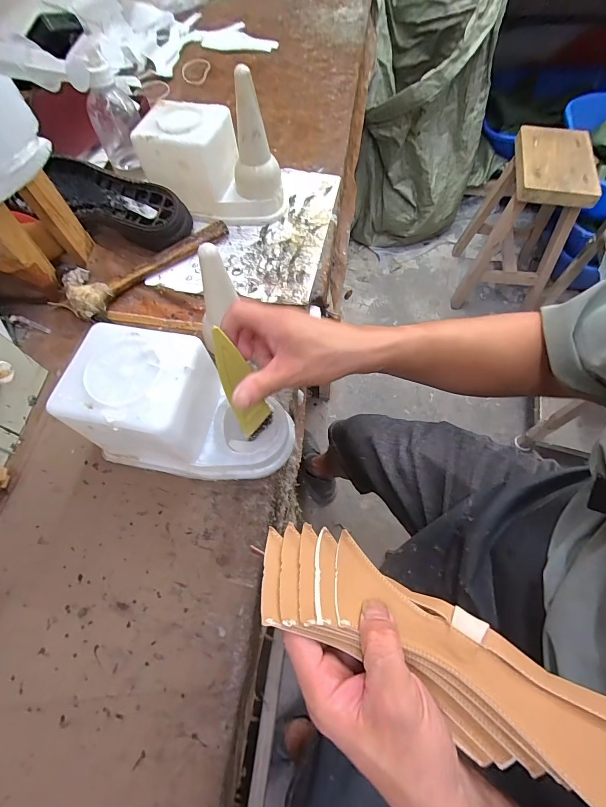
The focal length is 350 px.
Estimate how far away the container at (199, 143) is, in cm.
50.9
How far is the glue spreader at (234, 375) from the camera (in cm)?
33.0
